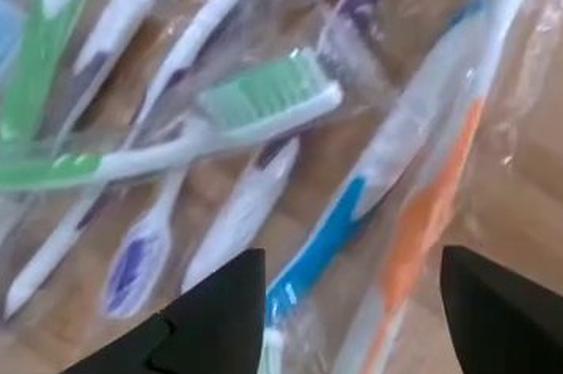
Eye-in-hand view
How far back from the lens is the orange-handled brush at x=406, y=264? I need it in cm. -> 13.8 cm.
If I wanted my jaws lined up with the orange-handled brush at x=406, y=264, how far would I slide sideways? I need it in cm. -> Right: 1.5 cm.
